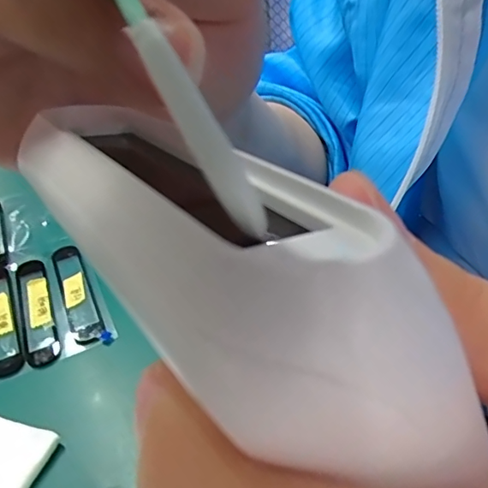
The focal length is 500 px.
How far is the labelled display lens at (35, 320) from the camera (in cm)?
26.4
